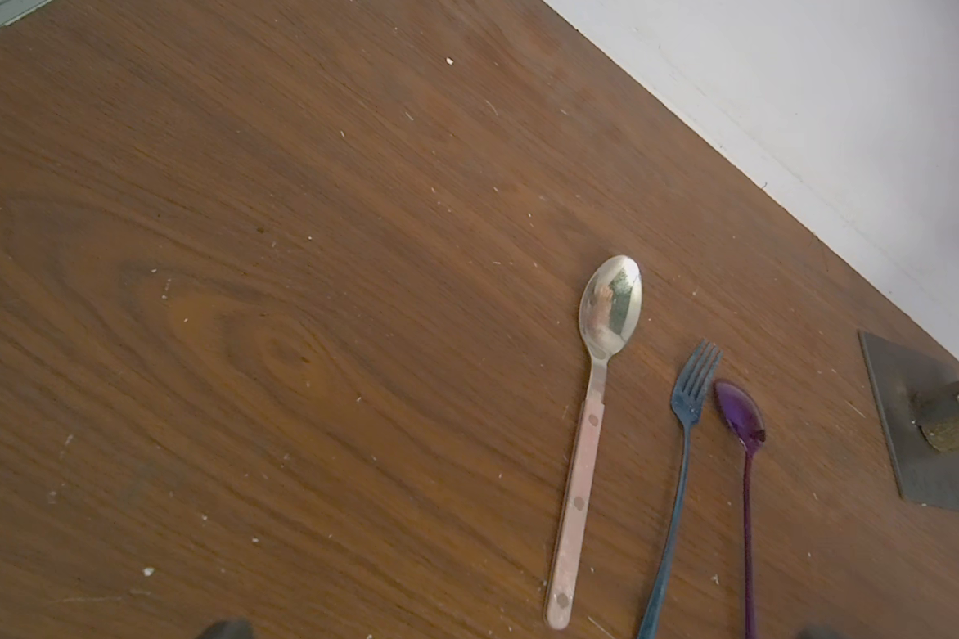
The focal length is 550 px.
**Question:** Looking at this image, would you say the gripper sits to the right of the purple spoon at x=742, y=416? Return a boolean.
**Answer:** False

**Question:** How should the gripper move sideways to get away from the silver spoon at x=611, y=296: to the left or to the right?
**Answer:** left

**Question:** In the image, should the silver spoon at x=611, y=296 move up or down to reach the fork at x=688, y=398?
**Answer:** down

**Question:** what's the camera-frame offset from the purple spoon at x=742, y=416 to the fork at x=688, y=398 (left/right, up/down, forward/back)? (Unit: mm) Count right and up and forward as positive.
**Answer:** -40, 12, -4

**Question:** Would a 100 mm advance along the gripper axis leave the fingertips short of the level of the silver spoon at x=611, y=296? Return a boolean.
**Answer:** True

